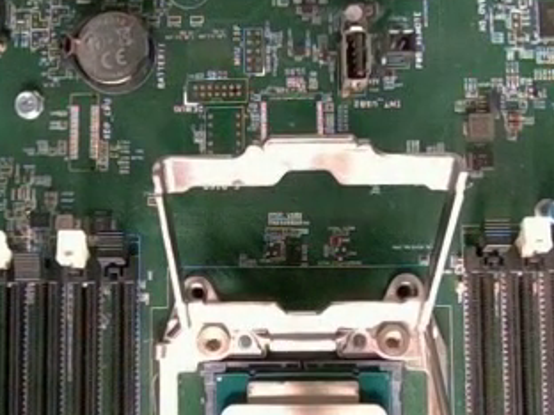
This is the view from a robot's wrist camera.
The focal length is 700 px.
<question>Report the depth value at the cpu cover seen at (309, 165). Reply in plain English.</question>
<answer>The camera sees the cpu cover seen at (309, 165) at a depth of 137 mm.</answer>
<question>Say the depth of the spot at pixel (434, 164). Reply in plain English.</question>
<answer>The distance between the lens and the spot at pixel (434, 164) is 138 mm.</answer>
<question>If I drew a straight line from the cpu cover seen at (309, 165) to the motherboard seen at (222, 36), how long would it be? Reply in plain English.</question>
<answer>The distance of the cpu cover seen at (309, 165) from the motherboard seen at (222, 36) is about 73 mm.</answer>
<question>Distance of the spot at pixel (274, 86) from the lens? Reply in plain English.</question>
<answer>The distance from the camera to the spot at pixel (274, 86) comes out to 194 mm.</answer>
